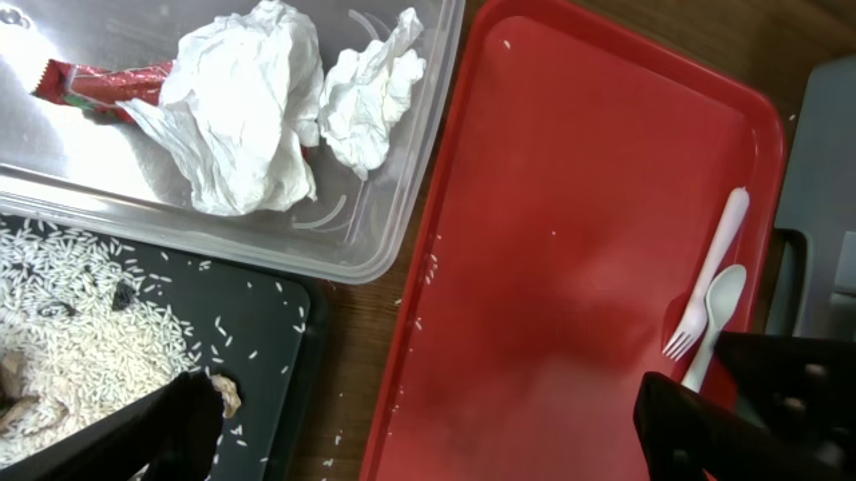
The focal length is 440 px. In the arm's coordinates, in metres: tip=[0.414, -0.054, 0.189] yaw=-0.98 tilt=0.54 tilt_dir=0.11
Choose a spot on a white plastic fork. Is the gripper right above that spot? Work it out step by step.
White plastic fork: at (693, 319)
Going straight down, the gripper lands at: (346, 297)
Offset right in the image ≈ 0.278 m
Offset up in the image ≈ -0.022 m
Image right, in the arm's axes = (cos(yaw), sin(yaw)) = (cos(-0.98), sin(-0.98)) = (0.557, -0.830)
Image up, in the arm's axes = (-sin(yaw), cos(yaw)) = (0.830, 0.557)
Move = offset right × image right + offset up × image up = 0.278 × (0.557, -0.830) + (-0.022) × (0.830, 0.557) = (0.137, -0.243) m
Target = tip + move = (0.414, -0.054) + (0.137, -0.243) = (0.551, -0.297) m
Distance to move = √(0.137² + (-0.243)²) = 0.279 m
Lined up (within 0.02 m)? 0.279 ≥ 0.02, so no
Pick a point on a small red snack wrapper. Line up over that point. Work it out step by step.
Small red snack wrapper: at (87, 87)
Going straight down, the gripper lands at: (346, 297)
Offset right in the image ≈ -0.138 m
Offset up in the image ≈ 0.115 m
Image right, in the arm's axes = (cos(yaw), sin(yaw)) = (cos(-0.98), sin(-0.98)) = (0.557, -0.830)
Image up, in the arm's axes = (-sin(yaw), cos(yaw)) = (0.830, 0.557)
Move = offset right × image right + offset up × image up = -0.138 × (0.557, -0.830) + 0.115 × (0.830, 0.557) = (0.019, 0.179) m
Target = tip + move = (0.414, -0.054) + (0.019, 0.179) = (0.433, 0.125) m
Distance to move = √(0.019² + 0.179²) = 0.180 m
Lined up before moving (within 0.02 m)? 0.180 ≥ 0.02, so no
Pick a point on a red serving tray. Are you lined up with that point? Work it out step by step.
Red serving tray: at (605, 140)
Going straight down, the gripper lands at: (346, 297)
Offset right in the image ≈ 0.196 m
Offset up in the image ≈ 0.119 m
Image right, in the arm's axes = (cos(yaw), sin(yaw)) = (cos(-0.98), sin(-0.98)) = (0.557, -0.830)
Image up, in the arm's axes = (-sin(yaw), cos(yaw)) = (0.830, 0.557)
Move = offset right × image right + offset up × image up = 0.196 × (0.557, -0.830) + 0.119 × (0.830, 0.557) = (0.208, -0.096) m
Target = tip + move = (0.414, -0.054) + (0.208, -0.096) = (0.622, -0.150) m
Distance to move = √(0.208² + (-0.096)²) = 0.229 m
Lined up (within 0.02 m)? 0.229 ≥ 0.02, so no
